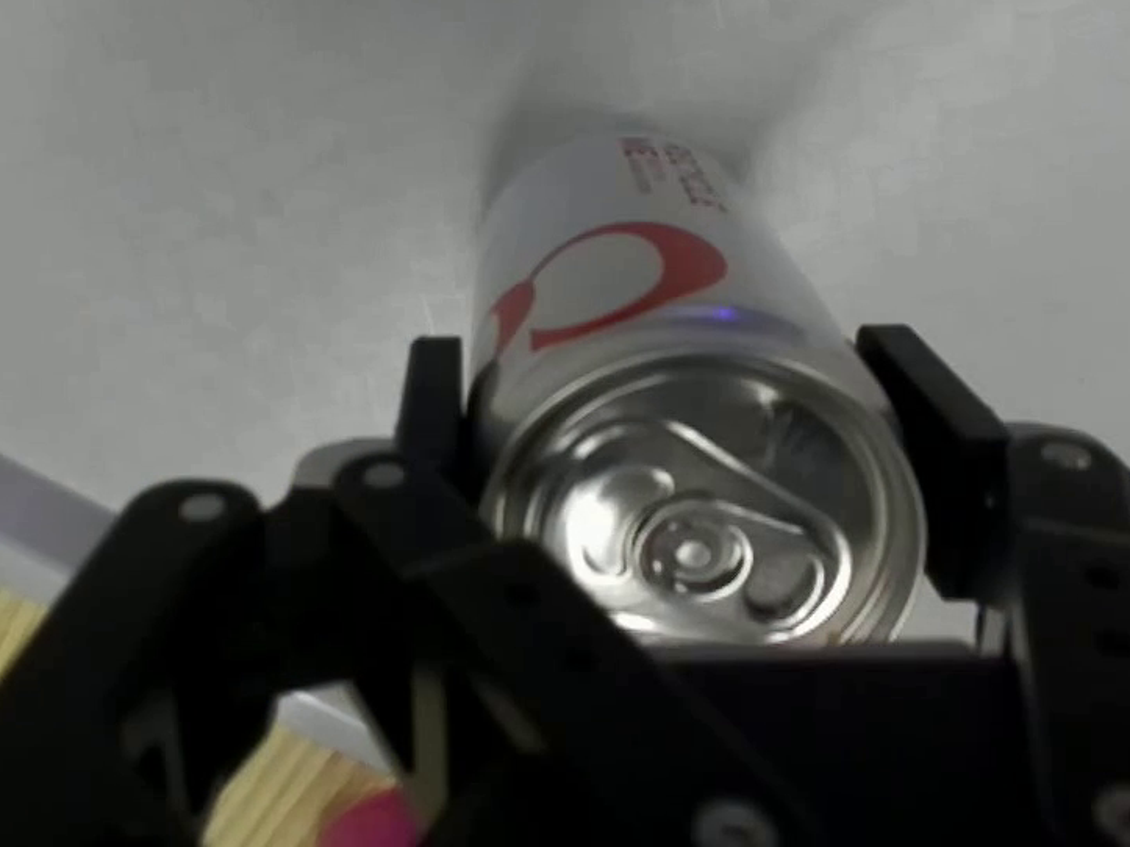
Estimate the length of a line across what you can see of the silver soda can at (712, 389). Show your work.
Real size ≈ 4.9 cm
Opposite edges: (475, 389), (877, 389)
Apparent size = 877 - 475 = 402 px
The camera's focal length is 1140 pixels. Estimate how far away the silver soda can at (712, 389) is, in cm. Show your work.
Distance from the camera = focal length × real size / apparent size = 1140 × 4.9 / 402 = 13.9 cm
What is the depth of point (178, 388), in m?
0.26
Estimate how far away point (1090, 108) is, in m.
0.23
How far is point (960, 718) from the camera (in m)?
0.09
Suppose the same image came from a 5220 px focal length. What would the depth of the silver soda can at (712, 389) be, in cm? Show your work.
Distance from the camera = focal length × real size / apparent size = 5220 × 4.9 / 402 = 63.6 cm
